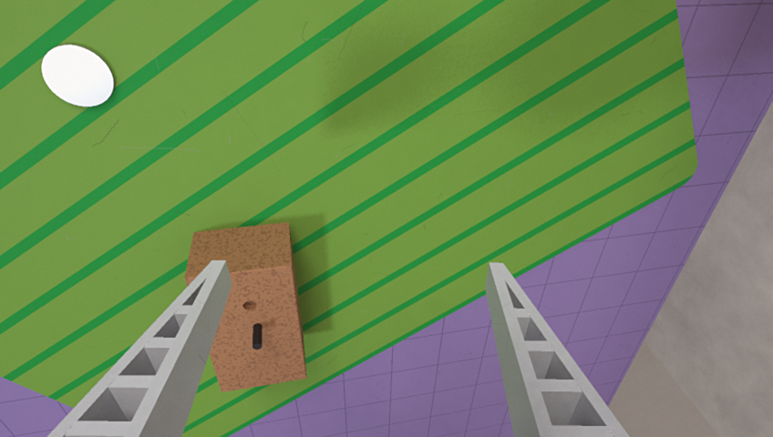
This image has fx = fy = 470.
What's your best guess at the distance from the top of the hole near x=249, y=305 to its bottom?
approx. 0.4 centimeters
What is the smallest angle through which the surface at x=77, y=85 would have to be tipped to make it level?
approx. 0 deg
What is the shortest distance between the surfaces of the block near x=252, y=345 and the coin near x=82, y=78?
approx. 7.5 centimeters
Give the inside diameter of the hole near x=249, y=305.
approx. 0.7 centimeters
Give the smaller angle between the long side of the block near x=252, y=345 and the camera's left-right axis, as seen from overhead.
approx. 89 deg
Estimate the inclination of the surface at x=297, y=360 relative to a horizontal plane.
approx. 0 deg
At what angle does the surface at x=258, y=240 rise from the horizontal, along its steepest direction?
approx. 90 deg
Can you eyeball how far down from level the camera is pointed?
approx. 52 deg
